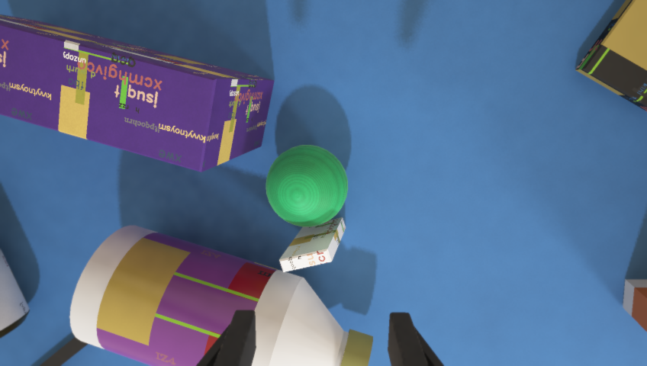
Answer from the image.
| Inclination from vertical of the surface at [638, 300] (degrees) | 0° |
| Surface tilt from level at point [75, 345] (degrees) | 0° |
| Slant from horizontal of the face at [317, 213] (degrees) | 39° |
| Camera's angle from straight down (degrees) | 17° |
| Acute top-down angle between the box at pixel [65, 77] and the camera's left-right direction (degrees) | 13° |
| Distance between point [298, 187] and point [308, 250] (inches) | 1.2 inches |
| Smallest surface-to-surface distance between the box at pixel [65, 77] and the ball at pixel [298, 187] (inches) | 0.6 inches |
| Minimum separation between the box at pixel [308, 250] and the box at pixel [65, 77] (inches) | 2.1 inches |
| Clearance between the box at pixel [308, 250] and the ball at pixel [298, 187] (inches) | 0.2 inches |
